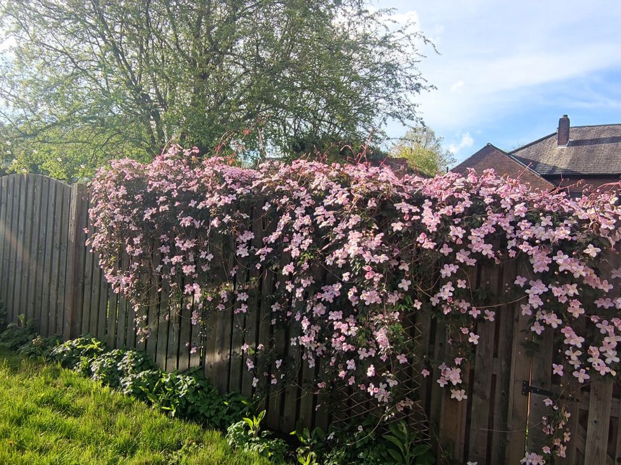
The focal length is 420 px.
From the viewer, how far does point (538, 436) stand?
7.75 ft

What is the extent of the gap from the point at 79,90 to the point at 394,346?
948 cm

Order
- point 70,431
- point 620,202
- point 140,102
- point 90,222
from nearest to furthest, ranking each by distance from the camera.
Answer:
point 620,202
point 70,431
point 90,222
point 140,102

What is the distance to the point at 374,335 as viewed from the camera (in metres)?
2.42

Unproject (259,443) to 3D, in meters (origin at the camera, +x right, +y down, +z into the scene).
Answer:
(-0.34, 1.42, 2.85)

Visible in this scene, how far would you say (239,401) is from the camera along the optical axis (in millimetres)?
3332

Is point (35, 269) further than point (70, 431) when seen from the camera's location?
Yes

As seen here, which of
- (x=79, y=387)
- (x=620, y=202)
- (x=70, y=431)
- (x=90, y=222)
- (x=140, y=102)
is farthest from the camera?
(x=140, y=102)

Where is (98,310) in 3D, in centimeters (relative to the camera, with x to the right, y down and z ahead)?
(-230, 85, 459)

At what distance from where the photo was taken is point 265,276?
323 cm

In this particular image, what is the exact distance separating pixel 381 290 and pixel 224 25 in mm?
8154

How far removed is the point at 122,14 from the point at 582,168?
26.6 meters

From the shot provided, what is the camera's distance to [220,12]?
9.23 metres

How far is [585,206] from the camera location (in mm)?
2215

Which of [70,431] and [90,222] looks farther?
[90,222]

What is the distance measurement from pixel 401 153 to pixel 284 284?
4.91 meters

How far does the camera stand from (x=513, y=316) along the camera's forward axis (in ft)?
8.13

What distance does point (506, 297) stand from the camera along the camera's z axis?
2.45 meters

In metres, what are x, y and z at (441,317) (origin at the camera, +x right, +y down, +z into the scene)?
(0.78, 0.51, 2.51)

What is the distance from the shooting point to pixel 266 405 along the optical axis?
3.29 m

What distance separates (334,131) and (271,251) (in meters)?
7.72

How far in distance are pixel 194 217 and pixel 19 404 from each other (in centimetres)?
192

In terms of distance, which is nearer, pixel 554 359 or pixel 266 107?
pixel 554 359
